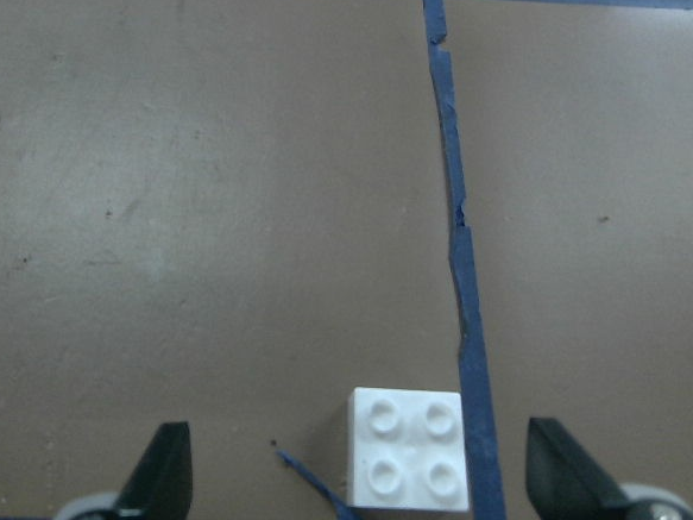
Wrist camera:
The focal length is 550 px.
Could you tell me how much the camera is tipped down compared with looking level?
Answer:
66 degrees
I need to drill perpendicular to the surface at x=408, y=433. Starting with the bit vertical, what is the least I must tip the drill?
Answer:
1 degree
